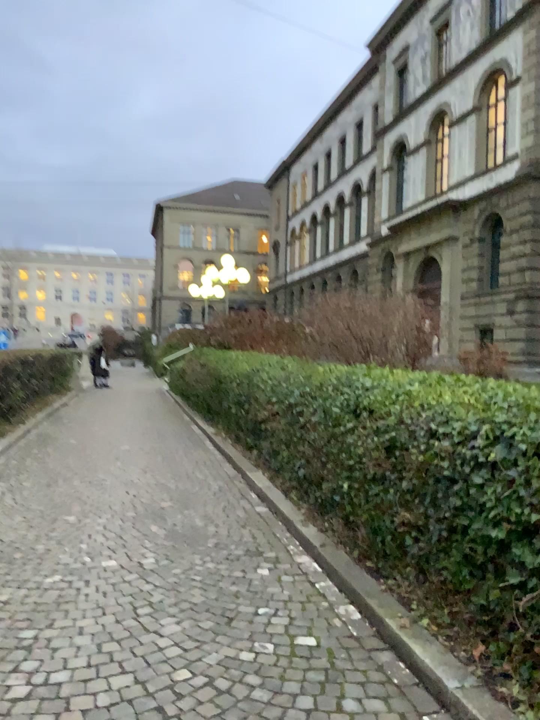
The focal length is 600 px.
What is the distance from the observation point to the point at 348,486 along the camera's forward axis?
4.39 meters

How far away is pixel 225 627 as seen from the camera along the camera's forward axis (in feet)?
9.96

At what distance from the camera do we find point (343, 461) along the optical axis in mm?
4500

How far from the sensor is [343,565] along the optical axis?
3762 millimetres

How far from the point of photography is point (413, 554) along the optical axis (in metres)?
3.38

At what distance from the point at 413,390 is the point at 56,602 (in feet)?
8.40

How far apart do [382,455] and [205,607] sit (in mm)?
1474

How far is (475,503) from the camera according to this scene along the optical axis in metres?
2.90

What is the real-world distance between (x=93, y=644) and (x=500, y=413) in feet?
7.62

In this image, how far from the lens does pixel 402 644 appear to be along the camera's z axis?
2.85m

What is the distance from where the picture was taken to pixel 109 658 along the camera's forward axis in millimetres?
2748

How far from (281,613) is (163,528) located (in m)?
1.68

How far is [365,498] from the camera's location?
13.4 feet

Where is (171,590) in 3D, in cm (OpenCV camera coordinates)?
(-57, 139, 348)

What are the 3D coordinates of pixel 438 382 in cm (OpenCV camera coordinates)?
(118, 21, 413)

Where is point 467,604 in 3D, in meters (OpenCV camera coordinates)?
(0.96, 1.22, 2.88)
